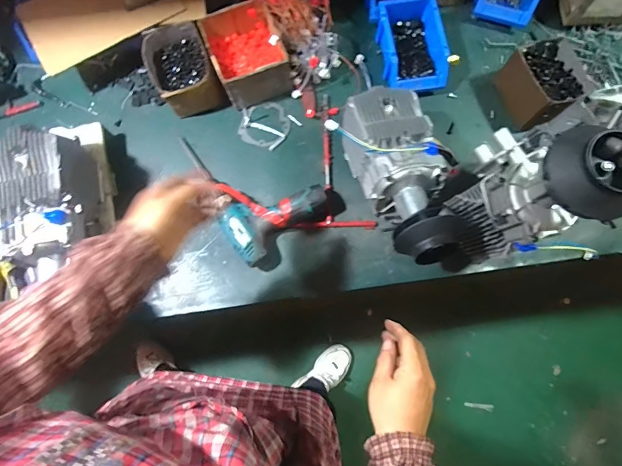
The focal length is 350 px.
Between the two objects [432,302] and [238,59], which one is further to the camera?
[432,302]

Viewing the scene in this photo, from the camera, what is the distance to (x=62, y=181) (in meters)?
0.548

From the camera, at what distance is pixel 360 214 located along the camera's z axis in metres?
0.682

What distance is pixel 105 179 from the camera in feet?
2.161

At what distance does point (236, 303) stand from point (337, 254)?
8.36 inches

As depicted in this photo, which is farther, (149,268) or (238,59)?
(238,59)

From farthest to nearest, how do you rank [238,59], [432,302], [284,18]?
[432,302] > [238,59] > [284,18]

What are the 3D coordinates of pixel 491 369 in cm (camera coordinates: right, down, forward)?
(65.4, 49.2, 128.3)

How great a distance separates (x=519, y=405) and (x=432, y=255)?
1069 millimetres

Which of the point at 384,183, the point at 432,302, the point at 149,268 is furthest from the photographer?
the point at 432,302

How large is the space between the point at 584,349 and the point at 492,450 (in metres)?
0.581

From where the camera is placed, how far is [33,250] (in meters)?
0.522

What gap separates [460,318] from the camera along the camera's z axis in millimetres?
1615

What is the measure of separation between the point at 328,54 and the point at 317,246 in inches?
15.76

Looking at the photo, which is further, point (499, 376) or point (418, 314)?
point (418, 314)

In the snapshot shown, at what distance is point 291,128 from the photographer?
72.1 centimetres

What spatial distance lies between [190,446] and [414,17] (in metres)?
0.836

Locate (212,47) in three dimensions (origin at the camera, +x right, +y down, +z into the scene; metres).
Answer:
(-0.193, -0.367, 0.685)

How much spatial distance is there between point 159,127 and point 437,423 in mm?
1288

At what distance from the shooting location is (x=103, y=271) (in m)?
0.353

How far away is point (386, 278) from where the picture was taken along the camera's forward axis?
26.39 inches

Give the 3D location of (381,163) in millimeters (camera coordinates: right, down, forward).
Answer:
(111, -111, 548)

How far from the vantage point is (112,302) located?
362mm
